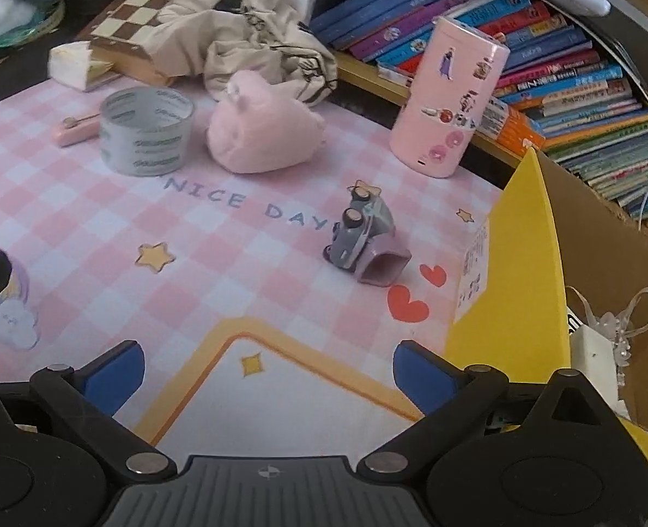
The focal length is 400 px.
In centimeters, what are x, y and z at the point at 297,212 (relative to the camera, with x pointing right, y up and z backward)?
(-2.1, 4.1, -32.4)

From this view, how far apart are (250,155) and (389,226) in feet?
0.391

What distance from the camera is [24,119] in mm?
307

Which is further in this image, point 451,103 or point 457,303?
point 451,103

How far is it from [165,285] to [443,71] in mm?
318

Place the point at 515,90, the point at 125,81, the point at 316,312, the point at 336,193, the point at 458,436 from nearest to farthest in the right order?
the point at 458,436 < the point at 316,312 < the point at 336,193 < the point at 125,81 < the point at 515,90

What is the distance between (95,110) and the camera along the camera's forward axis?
0.347 meters

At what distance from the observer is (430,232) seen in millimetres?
360

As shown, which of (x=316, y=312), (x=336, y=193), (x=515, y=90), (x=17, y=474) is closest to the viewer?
(x=17, y=474)

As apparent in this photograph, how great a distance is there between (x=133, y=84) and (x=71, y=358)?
346 millimetres

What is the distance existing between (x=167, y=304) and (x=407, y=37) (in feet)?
1.527

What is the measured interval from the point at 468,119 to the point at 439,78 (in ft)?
0.171

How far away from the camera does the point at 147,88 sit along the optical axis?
1.044ft

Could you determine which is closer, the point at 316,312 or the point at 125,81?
the point at 316,312

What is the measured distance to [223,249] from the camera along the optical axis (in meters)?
0.274

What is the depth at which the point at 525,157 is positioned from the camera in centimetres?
27.3

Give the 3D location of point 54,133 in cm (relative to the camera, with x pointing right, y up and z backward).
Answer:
(-23.4, 11.5, -28.9)

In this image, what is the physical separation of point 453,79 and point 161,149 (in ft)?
0.913

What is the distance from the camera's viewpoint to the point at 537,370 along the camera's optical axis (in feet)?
0.463

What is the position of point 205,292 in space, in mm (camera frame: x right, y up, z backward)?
(-73, -18, -246)

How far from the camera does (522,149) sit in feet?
1.518

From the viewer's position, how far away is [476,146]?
0.476m

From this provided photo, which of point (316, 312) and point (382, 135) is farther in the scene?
point (382, 135)
